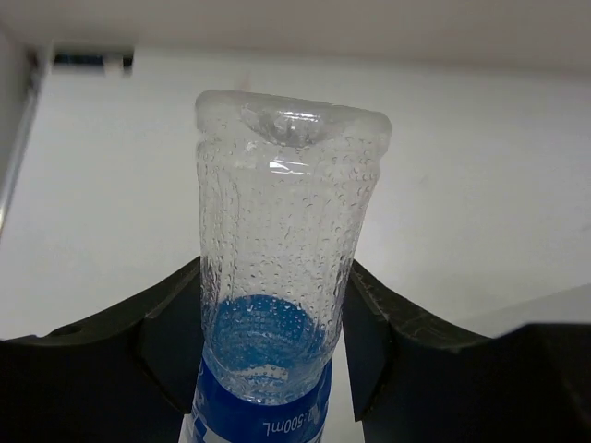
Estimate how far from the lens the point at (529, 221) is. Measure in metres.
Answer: 0.413
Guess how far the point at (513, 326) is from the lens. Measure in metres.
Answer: 0.386
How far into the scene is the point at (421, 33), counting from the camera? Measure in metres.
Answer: 0.443
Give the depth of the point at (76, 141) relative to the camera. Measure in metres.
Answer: 0.422
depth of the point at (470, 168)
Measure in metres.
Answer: 0.426
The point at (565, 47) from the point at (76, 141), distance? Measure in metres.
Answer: 0.604
